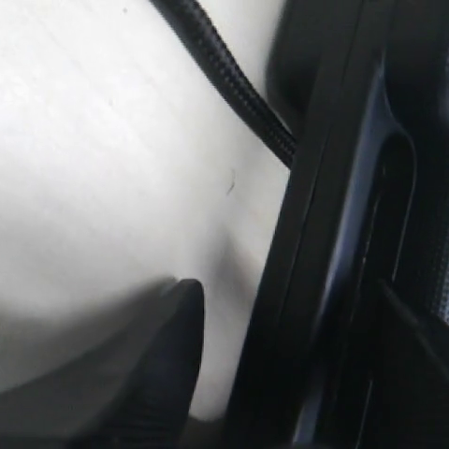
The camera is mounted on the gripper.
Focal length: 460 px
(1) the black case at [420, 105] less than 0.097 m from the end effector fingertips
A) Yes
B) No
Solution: A)
